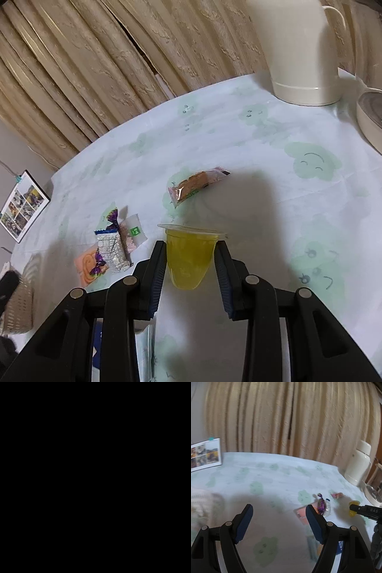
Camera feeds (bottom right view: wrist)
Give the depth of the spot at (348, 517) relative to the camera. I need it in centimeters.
21.7 centimeters

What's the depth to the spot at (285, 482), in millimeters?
326 millimeters

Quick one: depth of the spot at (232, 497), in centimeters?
22.0 centimeters

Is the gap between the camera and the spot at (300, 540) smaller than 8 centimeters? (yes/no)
No

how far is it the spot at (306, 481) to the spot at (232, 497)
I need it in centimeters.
27.3 centimeters

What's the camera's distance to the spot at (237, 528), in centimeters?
6.1 centimeters

